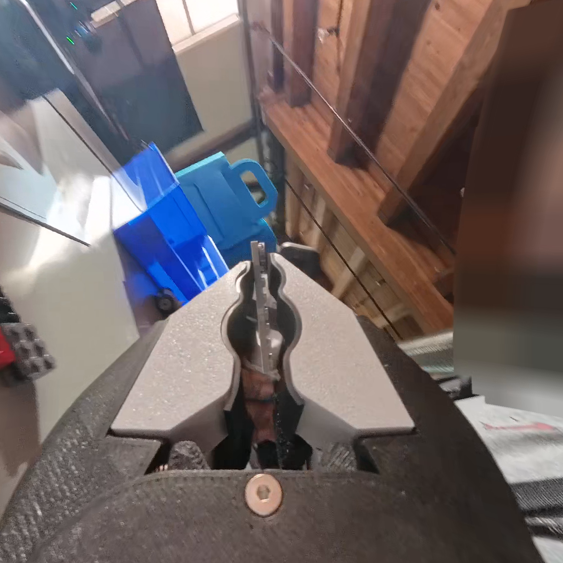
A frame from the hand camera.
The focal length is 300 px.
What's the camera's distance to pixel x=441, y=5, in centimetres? Approx. 253.4 cm
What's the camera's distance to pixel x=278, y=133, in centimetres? Approx. 496.9 cm
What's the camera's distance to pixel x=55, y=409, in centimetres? Approx. 12.6 cm
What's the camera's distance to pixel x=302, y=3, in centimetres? Approx. 360.8 cm
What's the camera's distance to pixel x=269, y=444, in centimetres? Approx. 23.0 cm
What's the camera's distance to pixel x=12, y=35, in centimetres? Approx. 29.6 cm
